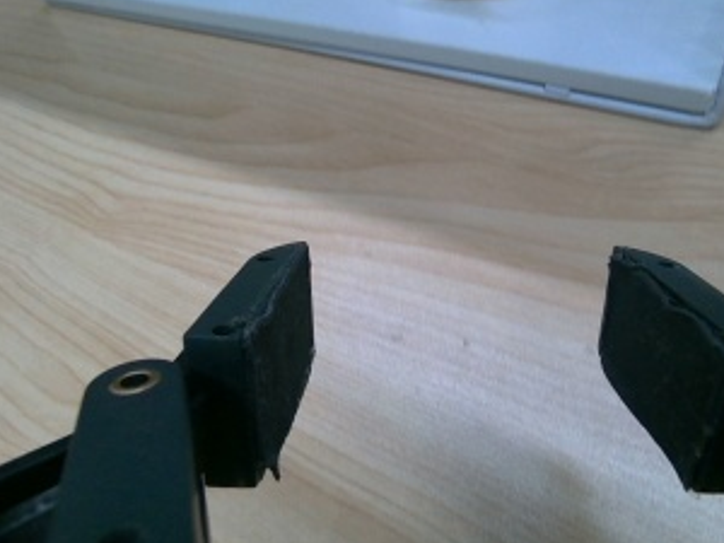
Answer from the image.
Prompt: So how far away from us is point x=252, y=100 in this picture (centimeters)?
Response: 24.4

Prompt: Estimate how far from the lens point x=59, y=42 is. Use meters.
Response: 0.319

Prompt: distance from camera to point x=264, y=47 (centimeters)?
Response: 27.3

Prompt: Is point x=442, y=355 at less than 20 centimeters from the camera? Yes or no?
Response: yes

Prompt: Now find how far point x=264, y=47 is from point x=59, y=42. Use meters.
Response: 0.135

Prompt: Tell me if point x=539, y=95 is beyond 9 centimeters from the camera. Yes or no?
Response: yes

